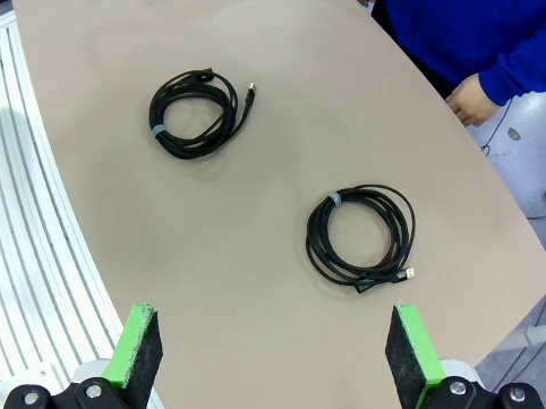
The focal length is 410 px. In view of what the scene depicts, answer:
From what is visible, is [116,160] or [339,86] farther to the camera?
[339,86]

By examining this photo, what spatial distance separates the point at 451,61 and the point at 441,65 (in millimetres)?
29

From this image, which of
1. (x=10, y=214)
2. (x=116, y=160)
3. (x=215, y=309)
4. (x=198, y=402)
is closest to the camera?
(x=198, y=402)

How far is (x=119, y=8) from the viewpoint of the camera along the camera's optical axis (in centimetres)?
63.3

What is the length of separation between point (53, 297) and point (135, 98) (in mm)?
337

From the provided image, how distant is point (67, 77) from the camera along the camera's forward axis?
562 mm

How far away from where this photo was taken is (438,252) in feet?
1.765

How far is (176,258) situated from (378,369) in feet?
0.932

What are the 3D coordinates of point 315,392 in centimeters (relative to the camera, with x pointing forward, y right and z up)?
(44.4, 5.1, -22.0)

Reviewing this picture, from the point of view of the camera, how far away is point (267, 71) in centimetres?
61.4

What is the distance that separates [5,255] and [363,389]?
1.946 ft

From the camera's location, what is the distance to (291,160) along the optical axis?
21.93 inches

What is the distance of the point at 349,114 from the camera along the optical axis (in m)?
0.603

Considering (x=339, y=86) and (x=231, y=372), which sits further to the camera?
(x=339, y=86)

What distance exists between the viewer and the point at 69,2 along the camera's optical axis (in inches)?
24.68

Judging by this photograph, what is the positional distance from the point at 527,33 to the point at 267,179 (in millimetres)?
556

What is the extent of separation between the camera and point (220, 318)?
0.462 metres

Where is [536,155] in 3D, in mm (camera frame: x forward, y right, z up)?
(1828, 1382, 263)

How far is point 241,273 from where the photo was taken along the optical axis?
0.487 m

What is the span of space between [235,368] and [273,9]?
587mm

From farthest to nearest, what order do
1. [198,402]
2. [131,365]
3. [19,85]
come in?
[19,85] → [198,402] → [131,365]

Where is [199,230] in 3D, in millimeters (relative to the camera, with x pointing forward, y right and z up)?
(500, -90, -32)

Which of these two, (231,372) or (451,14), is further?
(451,14)
